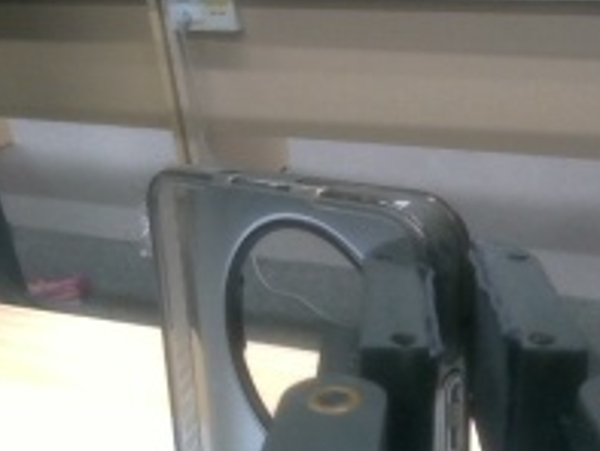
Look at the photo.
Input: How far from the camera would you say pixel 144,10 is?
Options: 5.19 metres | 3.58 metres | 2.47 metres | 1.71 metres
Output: 1.71 metres
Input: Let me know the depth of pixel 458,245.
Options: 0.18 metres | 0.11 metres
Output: 0.11 metres
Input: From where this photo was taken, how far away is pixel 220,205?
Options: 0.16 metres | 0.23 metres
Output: 0.16 metres
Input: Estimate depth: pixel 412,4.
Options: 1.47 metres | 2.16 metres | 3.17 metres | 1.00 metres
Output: 1.47 metres
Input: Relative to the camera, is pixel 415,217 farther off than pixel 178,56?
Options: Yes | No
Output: No
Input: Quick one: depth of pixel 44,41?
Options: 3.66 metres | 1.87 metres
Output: 1.87 metres
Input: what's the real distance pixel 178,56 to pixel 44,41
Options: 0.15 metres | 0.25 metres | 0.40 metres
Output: 0.40 metres
